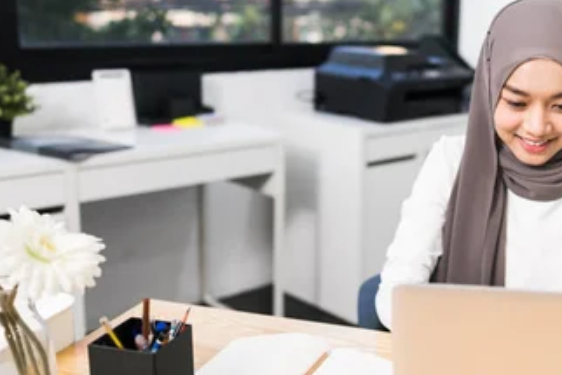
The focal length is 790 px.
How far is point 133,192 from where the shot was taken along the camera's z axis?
2.25m

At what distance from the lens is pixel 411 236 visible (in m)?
1.46

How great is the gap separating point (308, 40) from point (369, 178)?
0.76m

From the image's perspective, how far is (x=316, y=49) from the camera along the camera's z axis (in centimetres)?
326

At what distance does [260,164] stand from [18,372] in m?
1.69

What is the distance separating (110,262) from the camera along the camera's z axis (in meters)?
2.85

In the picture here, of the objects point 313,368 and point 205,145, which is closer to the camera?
point 313,368

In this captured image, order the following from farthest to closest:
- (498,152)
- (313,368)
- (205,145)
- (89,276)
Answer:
1. (205,145)
2. (498,152)
3. (313,368)
4. (89,276)

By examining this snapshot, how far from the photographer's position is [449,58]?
3100 millimetres

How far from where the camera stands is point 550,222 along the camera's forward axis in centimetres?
142

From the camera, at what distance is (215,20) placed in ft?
10.1

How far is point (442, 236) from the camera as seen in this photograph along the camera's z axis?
148 centimetres

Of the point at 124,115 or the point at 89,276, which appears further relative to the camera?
the point at 124,115

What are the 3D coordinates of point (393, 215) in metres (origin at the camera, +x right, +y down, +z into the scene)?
(0.42, 0.10, 2.91)

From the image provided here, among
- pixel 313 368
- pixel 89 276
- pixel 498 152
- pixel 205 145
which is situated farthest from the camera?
pixel 205 145

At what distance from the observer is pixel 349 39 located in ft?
11.3

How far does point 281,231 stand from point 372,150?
440 mm

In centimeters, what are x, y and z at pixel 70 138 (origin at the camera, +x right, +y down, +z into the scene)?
(-60, -14, 236)

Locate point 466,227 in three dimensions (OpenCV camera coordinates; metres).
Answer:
(0.34, 0.07, 1.43)

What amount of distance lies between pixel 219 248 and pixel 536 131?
2022 mm

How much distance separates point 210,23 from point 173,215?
748mm

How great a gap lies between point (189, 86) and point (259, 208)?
644 millimetres

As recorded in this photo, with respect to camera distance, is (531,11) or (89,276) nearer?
(89,276)
